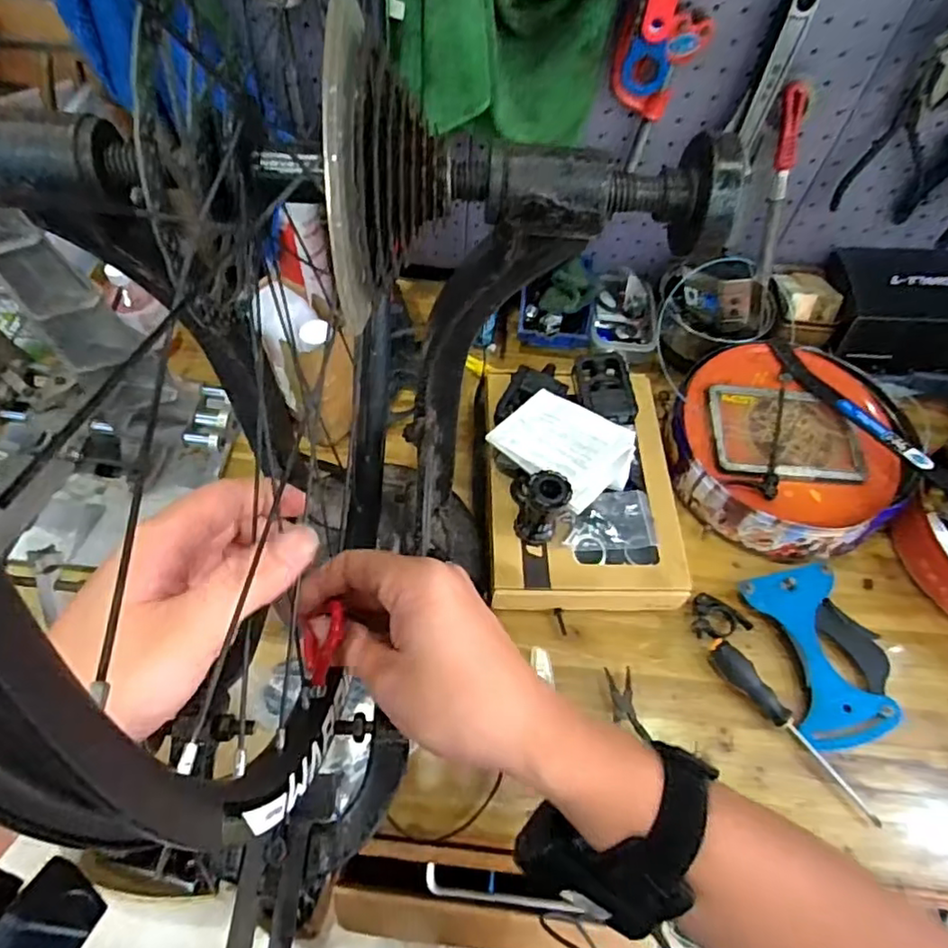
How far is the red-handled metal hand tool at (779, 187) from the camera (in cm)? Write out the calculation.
Opposite edges: (795, 81), (760, 323)
Actual size parallel to the image plane: about 30.1 cm
Apparent size = sqrt((795 - 760)^2 + (323 - 81)^2) = 245 px
Focal length: about 620 px
Depth = focal length * actual size / apparent size = 620 * 30.1 / 245 = 76.2 cm
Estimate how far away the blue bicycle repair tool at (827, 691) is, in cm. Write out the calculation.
Opposite edges: (777, 572), (864, 745)
Actual size parallel to the image plane: about 21.8 cm
Apparent size = sqrt((864 - 777)^2 + (745 - 572)^2) = 194 px
Depth = focal length * actual size / apparent size = 620 * 21.8 / 194 = 69.7 cm
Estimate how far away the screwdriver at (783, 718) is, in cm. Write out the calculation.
Opposite edges: (709, 649), (880, 822)
Actual size parallel to the image plane: about 25.6 cm
Apparent size = sqrt((880 - 709)^2 + (822 - 649)^2) = 243 px
Depth = focal length * actual size / apparent size = 620 * 25.6 / 243 = 65.3 cm
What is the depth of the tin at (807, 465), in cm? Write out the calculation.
Opposite edges: (668, 440), (917, 440)
Actual size parallel to the image plane: about 32.1 cm
Apparent size = 917 - 668 = 249 px
Depth = focal length * actual size / apparent size = 620 * 32.1 / 249 = 79.9 cm
